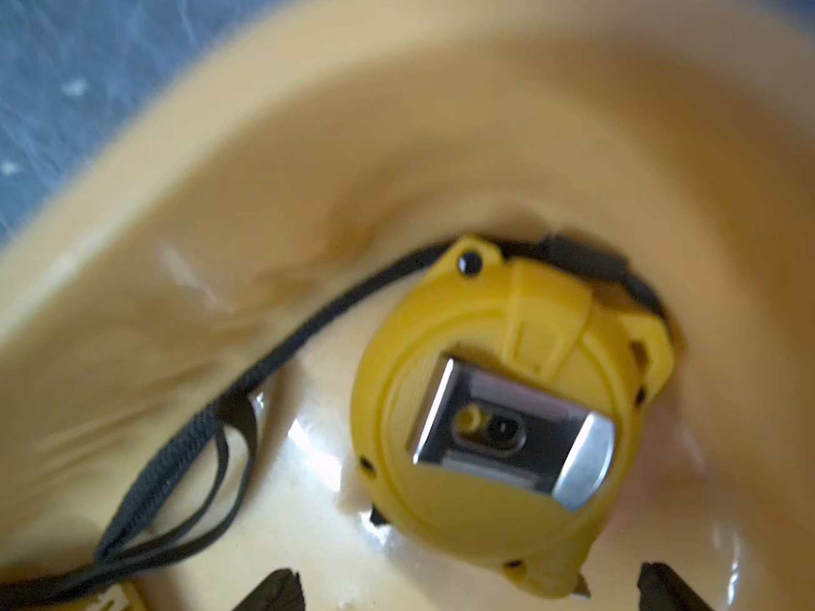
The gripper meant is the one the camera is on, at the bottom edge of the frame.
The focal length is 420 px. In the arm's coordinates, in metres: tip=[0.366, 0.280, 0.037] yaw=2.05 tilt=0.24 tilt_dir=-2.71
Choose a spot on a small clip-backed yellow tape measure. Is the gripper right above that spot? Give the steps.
Small clip-backed yellow tape measure: pixel (519, 363)
Spot straight below the gripper: (468, 536)
Error right in the image ≈ 0.009 m
Error up in the image ≈ 0.054 m
Image right, in the arm's axes = (cos(yaw), sin(yaw)) = (cos(2.05), sin(2.05)) = (-0.461, 0.887)
Image up, in the arm's axes = (-sin(yaw), cos(yaw)) = (-0.887, -0.461)
Move = error right · image right + error up · image up = 0.009 · (-0.461, 0.887) + 0.054 · (-0.887, -0.461) = (-0.052, -0.017) m
New position = tip + move = (0.366, 0.280) + (-0.052, -0.017) = (0.314, 0.263) m
Distance to move = √((-0.052)² + (-0.017)²) = 0.055 m
Lined up (within 0.02 m)? 0.055 ≥ 0.02, so no
